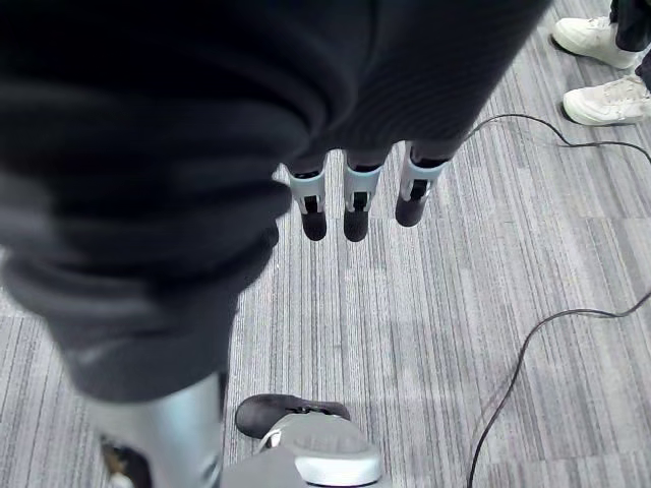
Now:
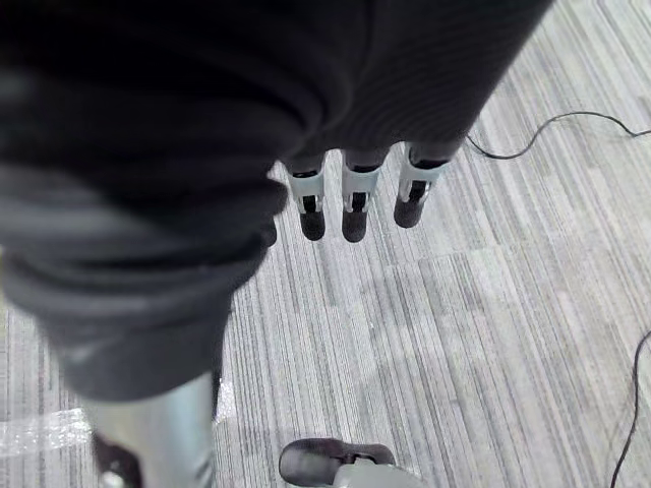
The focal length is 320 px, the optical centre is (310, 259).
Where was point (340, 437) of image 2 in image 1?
hidden
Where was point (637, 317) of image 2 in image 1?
[536, 305]
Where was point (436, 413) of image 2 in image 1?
[317, 354]
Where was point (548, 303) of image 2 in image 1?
[450, 276]
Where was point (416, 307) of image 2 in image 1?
[323, 257]
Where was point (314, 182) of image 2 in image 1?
on the gripper
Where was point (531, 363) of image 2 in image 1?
[420, 326]
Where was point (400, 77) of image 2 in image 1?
on the gripper
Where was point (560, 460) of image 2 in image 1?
[429, 419]
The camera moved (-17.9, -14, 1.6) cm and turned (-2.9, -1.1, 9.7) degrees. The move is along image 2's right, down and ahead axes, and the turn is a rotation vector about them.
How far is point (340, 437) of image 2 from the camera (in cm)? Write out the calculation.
In image 1: hidden, so can't triangulate
Depth: about 57.3 cm
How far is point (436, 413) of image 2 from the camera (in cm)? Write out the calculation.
In image 1: (317, 354)
Lens distortion: small
Without the rotation = (317, 354) rotated by (2.9, 1.1, -9.7) degrees = (337, 334)
Parallax in x = 337 - 436 = -99 px
Pixels from centre = 337 - 310 = 27 px
Depth = (focal length * move right - pixels from centre * move ahead) / parallax = (320 * (-17.9) - 27 * 1.6) / (-99) = (-5728 - 43.2) / (-99) = -5771.2 / (-99) = 58.3 cm
